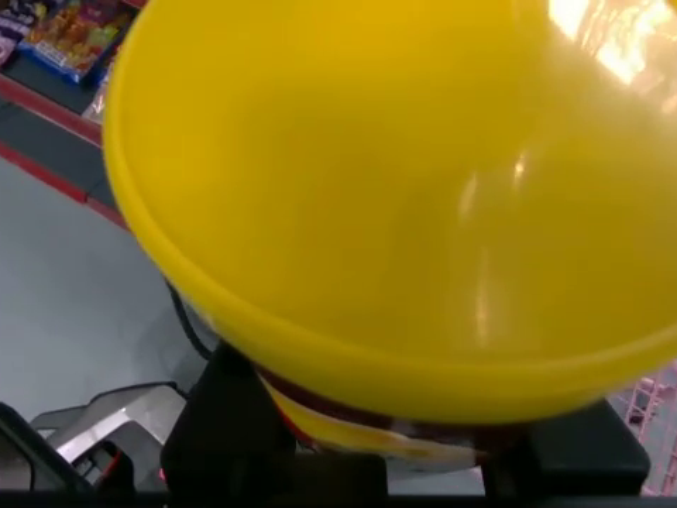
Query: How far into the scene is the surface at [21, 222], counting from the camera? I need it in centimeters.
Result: Approximately 126.0 centimeters.
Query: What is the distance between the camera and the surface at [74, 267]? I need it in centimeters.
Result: Roughly 120.6 centimeters.
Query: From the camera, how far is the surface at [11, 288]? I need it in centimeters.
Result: Its depth is about 120.4 centimeters.
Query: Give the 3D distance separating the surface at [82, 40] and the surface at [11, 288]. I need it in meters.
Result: Best guess: 0.720 meters.
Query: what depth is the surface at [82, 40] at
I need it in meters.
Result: The surface at [82, 40] sits about 0.838 meters away.
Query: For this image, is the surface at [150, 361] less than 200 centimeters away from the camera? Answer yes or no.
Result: yes
